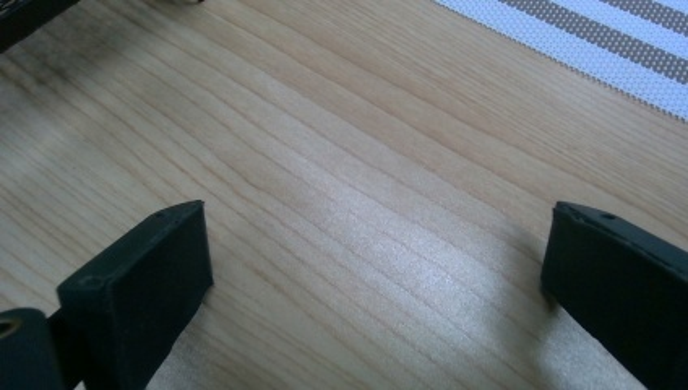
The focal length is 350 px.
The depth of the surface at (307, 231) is 10 centimetres.
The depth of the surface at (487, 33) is 13 centimetres.
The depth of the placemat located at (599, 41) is 13 centimetres.
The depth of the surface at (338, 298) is 10 centimetres.
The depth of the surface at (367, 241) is 10 centimetres.
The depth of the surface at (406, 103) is 12 centimetres.
